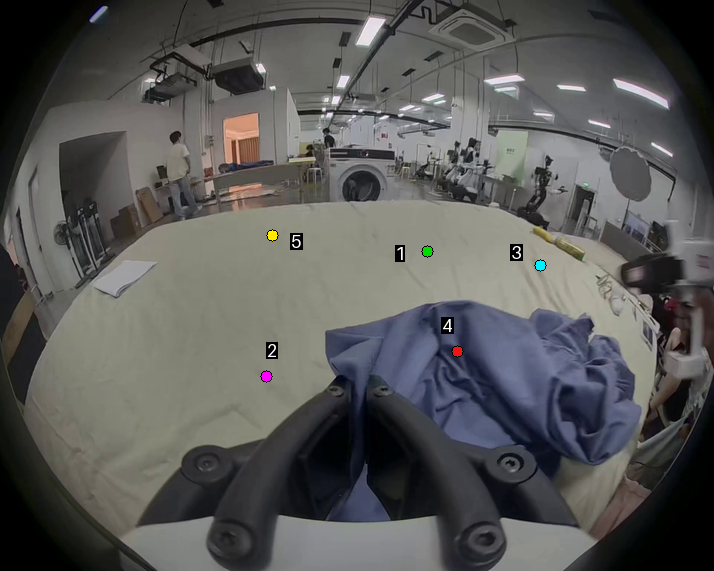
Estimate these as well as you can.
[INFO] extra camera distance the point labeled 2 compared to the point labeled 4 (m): 0.036
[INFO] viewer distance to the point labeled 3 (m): 0.452
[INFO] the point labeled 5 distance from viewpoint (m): 0.524
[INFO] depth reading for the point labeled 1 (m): 0.459
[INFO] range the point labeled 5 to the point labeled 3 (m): 0.756
